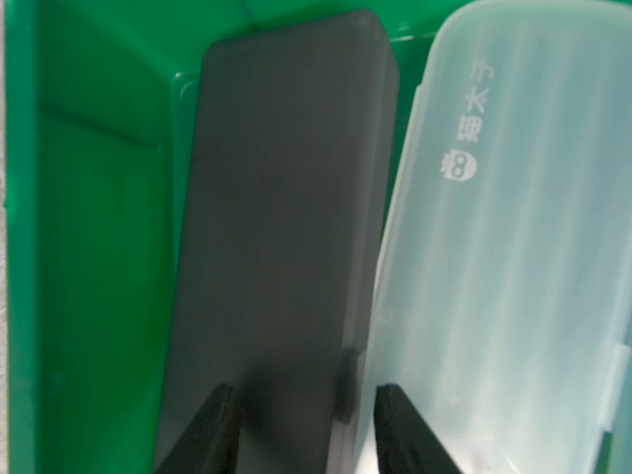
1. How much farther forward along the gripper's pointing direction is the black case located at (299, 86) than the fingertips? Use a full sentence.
Along where the gripper points, the separation between its tips and the black case located at (299, 86) is 49 mm.
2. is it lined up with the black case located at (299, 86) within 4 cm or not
no
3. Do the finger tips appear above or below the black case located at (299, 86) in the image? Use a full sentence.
The finger tips appear below the black case located at (299, 86) in the image.
